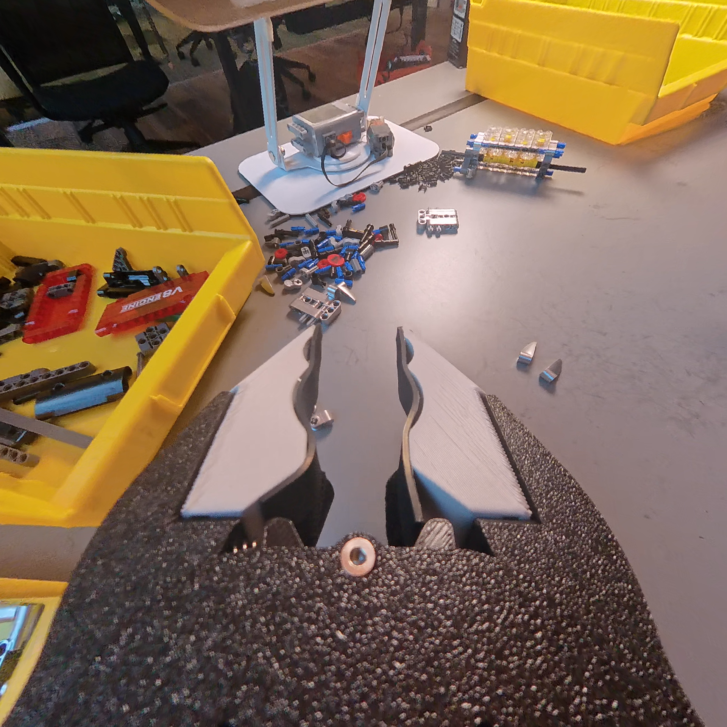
[request] Relative to the camera, is pixel (x=587, y=633) nearer than pixel (x=493, y=149)? Reply YES or NO.
[reply] YES.
[request] Pixel (x=252, y=97) and pixel (x=387, y=402): which one is nearer to the camera?
[reply] Should be pixel (x=387, y=402).
[request] From this vantage point, how far off is pixel (x=620, y=538)?
[reply] The camera is 0.158m from pixel (x=620, y=538).
[request] For this image, determine the depth of pixel (x=287, y=23).
[reply] Roughly 1.311m.
[request] Guess how far pixel (x=120, y=465) is from the lens.
[reply] Roughly 0.153m from the viewpoint.
[request] Kindly provide the distance between pixel (x=620, y=538) and pixel (x=120, y=465).
[reply] They're about 0.258m apart.
[request] Based on this photo, what's the distance between pixel (x=252, y=97) and pixel (x=493, y=149)?
[reply] My estimate is 1.837m.
